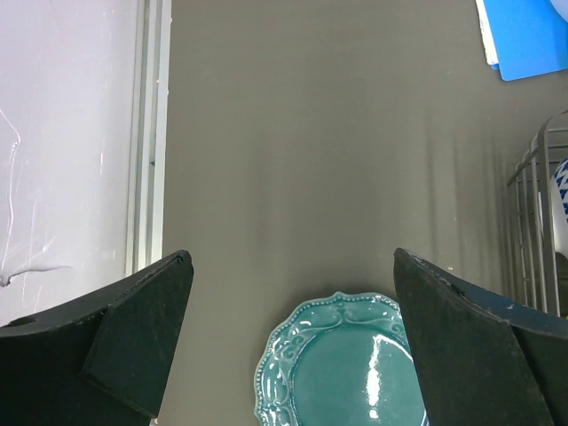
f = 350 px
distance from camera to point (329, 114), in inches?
14.9 in.
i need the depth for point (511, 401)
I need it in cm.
It's about 6.9 cm away.
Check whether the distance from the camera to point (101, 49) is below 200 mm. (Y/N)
N
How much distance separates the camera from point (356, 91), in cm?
The depth is 37.5 cm.
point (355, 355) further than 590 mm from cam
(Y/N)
N
